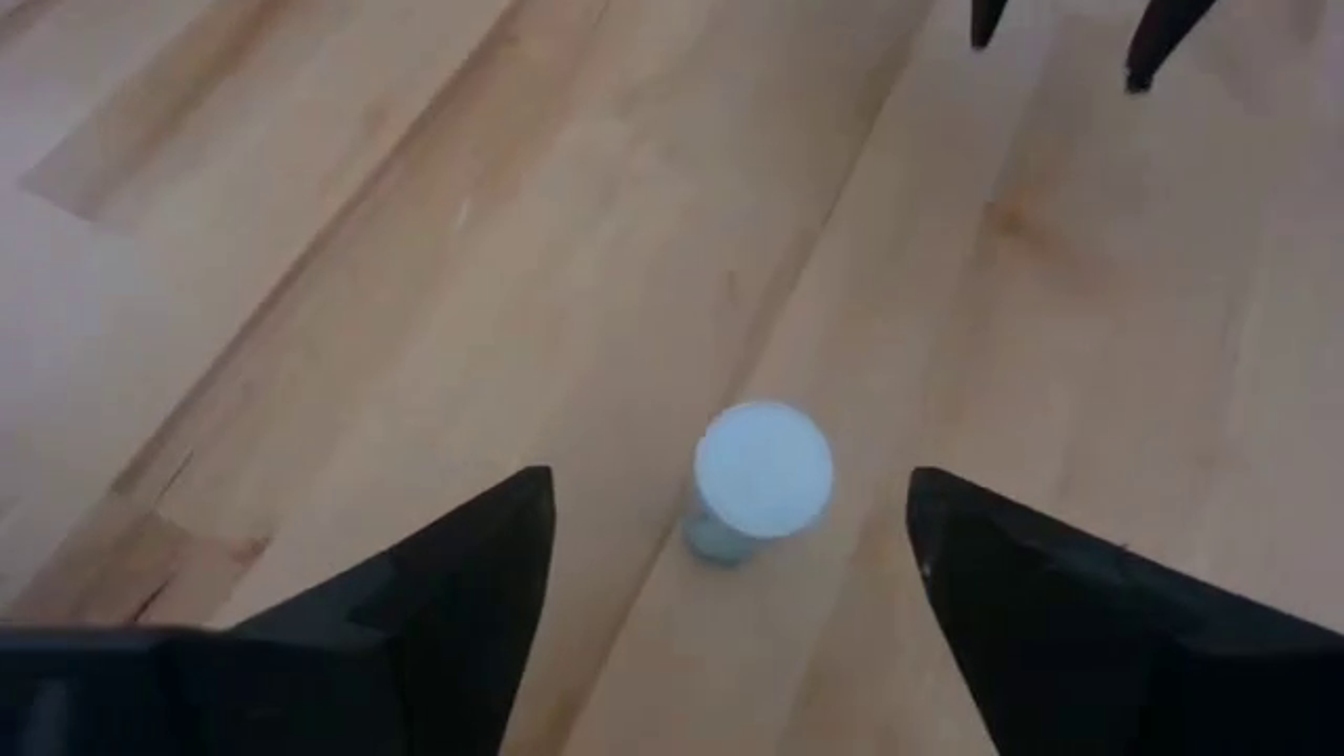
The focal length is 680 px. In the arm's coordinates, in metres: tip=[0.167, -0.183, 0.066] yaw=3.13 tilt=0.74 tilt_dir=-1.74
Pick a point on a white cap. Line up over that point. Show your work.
White cap: pixel (763, 450)
Going straight down, the gripper lands at: (671, 569)
Gap right in the image ≈ 0.012 m
Gap up in the image ≈ 0.017 m
Image right, in the arm's axes = (cos(yaw), sin(yaw)) = (cos(3.13), sin(3.13)) = (-1.000, 0.012)
Image up, in the arm's axes = (-sin(yaw), cos(yaw)) = (-0.012, -1.000)
Move = gap right * image right + gap up * image up = 0.012 * (-1.000, 0.012) + 0.017 * (-0.012, -1.000) = (-0.012, -0.017) m
Goal = tip + move = (0.167, -0.183) + (-0.012, -0.017) = (0.155, -0.200) m
Distance to move = sqrt((-0.012)^2 + (-0.017)^2) = 0.021 m
Lined up before the move (within 0.02 m)? 0.021 >= 0.02, so no
